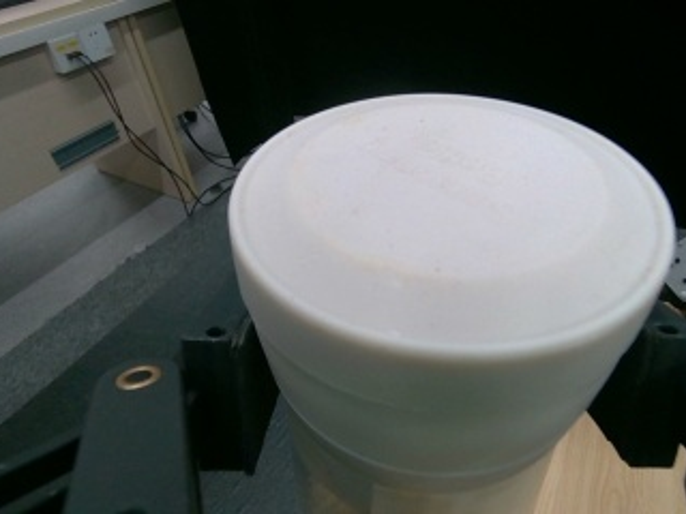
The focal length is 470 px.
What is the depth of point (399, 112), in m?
0.085
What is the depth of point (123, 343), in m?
0.331
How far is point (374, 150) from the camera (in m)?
0.077
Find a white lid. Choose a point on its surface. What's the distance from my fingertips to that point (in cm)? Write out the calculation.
Where the fingertips would meet: pixel (410, 288), depth ≈ 11.4 cm
White lid: pixel (449, 221), depth ≈ 6.6 cm
Ahead = object depth - fingertip depth = 6.6 - 11.4 = -4.8 cm
Right of the fingertips ≈ 0.1 cm
Down from the fingertips ≈ -1.2 cm
Straight-line distance = √(ahead² + right² + down²) = √((-4.8)² + 0.1² + (-1.2)²) = 4.9 cm
